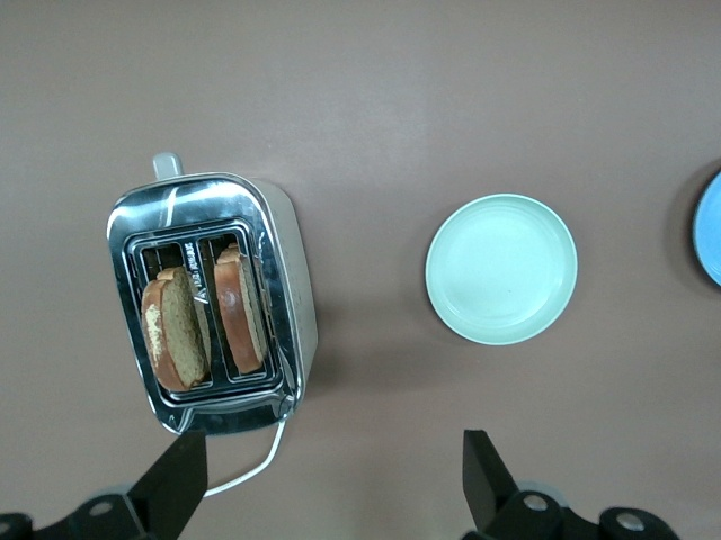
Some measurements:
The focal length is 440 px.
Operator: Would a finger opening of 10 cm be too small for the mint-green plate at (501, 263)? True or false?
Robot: True.
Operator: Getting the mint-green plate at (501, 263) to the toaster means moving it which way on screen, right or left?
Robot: Left.
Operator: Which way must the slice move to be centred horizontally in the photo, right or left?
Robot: Right.
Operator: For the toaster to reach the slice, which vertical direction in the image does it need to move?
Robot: Down.
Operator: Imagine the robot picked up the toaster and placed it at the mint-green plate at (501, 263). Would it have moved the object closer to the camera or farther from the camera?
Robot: Farther.
